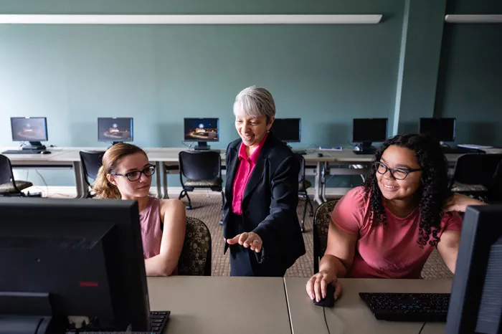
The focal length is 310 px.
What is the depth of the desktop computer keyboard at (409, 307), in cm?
94.8
